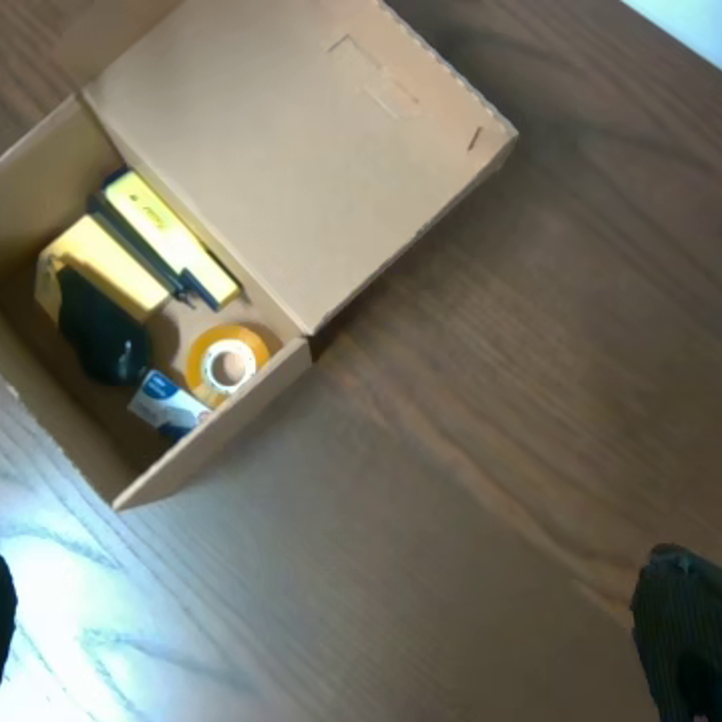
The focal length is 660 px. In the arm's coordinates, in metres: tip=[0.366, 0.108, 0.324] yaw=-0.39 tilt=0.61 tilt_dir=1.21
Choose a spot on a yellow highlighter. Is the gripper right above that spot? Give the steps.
Yellow highlighter: pixel (133, 200)
Spot straight below the gripper: (325, 506)
Error right in the image ≈ -0.125 m
Error up in the image ≈ 0.194 m
Image right, in the arm's axes = (cos(yaw), sin(yaw)) = (cos(-0.39), sin(-0.39)) = (0.925, -0.380)
Image up, in the arm's axes = (-sin(yaw), cos(yaw)) = (0.380, 0.925)
Move = error right × image right + error up × image up = -0.125 × (0.925, -0.380) + 0.194 × (0.380, 0.925) = (-0.042, 0.227) m
New position = tip + move = (0.366, 0.108) + (-0.042, 0.227) = (0.324, 0.335) m
Length of the move = √((-0.042)² + 0.227²) = 0.231 m
Lined up (within 0.02 m)? 0.231 ≥ 0.02, so no
